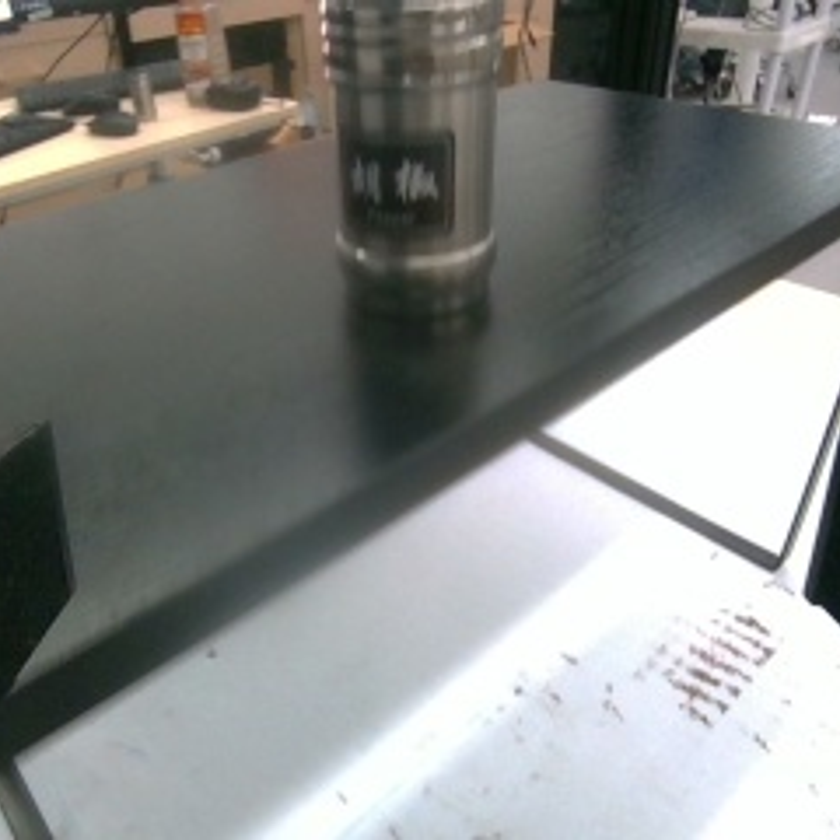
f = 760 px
**Question:** Can you tell whether the dark label is broader than 5 cm?
**Answer:** No

